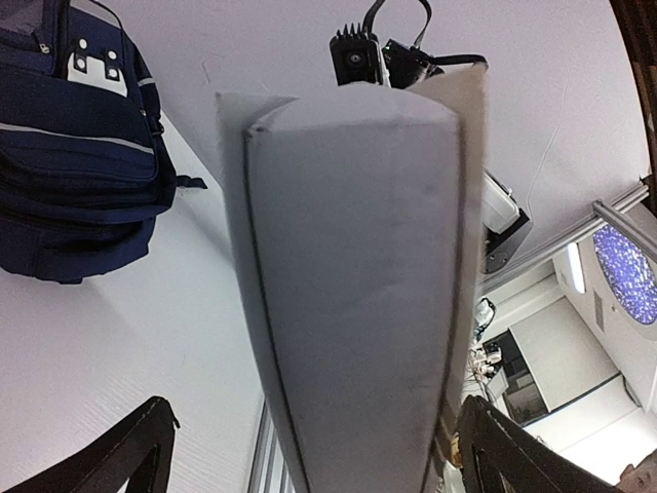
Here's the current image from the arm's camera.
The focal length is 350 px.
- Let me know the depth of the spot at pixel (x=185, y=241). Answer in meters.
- 0.507 m from the camera.
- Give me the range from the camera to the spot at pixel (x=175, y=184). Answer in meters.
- It's about 0.443 m away.
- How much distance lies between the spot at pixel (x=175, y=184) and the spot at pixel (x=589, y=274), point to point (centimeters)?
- Around 471.4 cm.
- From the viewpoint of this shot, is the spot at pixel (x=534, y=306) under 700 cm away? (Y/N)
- Y
